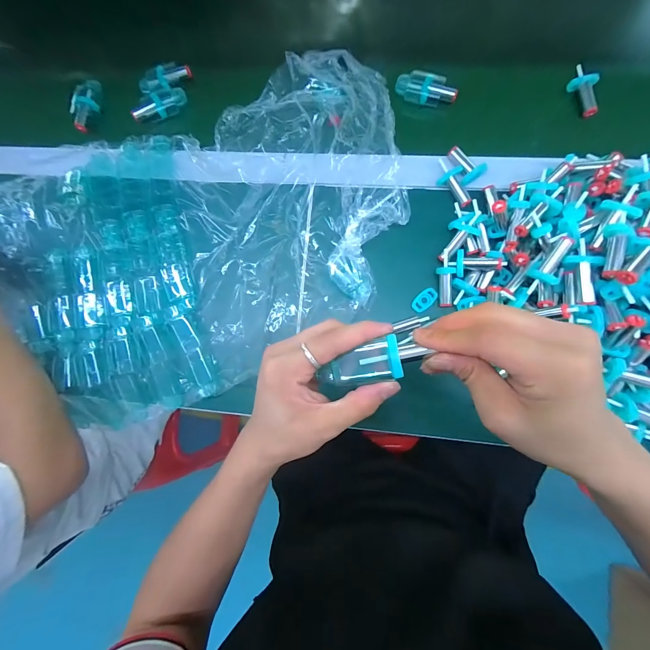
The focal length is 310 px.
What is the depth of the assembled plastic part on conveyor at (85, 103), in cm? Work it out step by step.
Opposite edges: (87, 79), (85, 133)
Physical size ≈ 7.7 cm
Size in pixels = sqrt((87 - 85)^2 + (133 - 79)^2) = 54 px
Depth = focal length * physical size / size in pixels = 310 * 7.7 / 54 = 44.2 cm
